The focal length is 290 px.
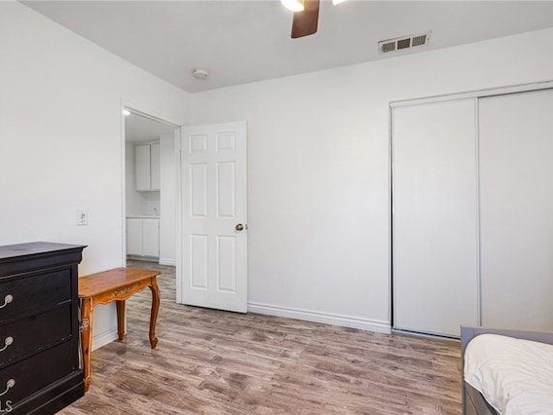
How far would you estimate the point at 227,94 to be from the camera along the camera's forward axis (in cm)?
341

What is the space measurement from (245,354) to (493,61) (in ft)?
10.4

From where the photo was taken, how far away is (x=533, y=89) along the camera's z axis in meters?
2.39

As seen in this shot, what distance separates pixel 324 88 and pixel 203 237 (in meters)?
2.10

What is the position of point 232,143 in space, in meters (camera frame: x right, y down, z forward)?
(-0.50, -0.71, 3.27)

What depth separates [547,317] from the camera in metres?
2.39

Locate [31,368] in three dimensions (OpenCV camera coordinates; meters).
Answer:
(-1.35, 0.89, 1.59)

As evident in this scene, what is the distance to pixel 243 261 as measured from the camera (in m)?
3.26

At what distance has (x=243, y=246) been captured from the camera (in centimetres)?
326

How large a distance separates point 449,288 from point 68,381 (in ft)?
9.71

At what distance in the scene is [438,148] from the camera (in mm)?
2660

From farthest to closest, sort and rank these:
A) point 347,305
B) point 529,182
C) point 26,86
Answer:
point 347,305, point 529,182, point 26,86

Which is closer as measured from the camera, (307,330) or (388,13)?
(388,13)

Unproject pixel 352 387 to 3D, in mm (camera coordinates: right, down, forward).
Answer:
(505, 1192, 1955)

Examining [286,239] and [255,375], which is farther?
[286,239]

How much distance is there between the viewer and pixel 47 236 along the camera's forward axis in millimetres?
2076

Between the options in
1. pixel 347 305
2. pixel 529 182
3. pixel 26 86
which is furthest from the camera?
pixel 347 305

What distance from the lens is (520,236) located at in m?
2.46

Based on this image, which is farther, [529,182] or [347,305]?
[347,305]

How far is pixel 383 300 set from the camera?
282 cm

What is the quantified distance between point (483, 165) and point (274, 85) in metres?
2.14

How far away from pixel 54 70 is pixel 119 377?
228cm

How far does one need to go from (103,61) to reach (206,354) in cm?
263
